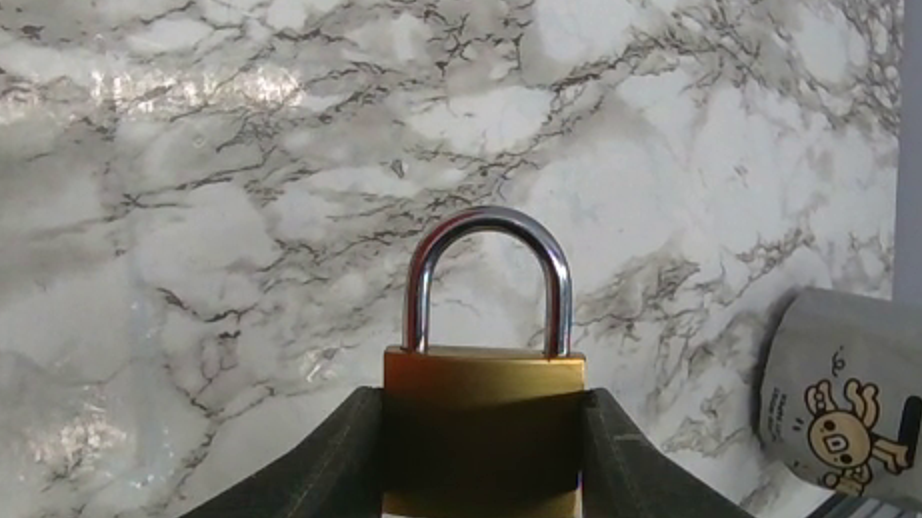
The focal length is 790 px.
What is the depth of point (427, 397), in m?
0.139
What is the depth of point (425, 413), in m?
0.139
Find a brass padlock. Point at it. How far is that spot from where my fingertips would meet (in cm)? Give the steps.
Where the fingertips would meet: pixel (483, 406), depth ≈ 14.9 cm
Brass padlock: pixel (483, 439), depth ≈ 13.8 cm
Ahead = object depth - fingertip depth = 13.8 - 14.9 = -1.1 cm
Right of the fingertips ≈ 0.0 cm
Down from the fingertips ≈ 0.4 cm
Distance = sqrt(ahead^2 + right^2 + down^2) = sqrt((-1.1)^2 + 0.0^2 + 0.4^2) = 1.2 cm
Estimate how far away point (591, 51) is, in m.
0.348
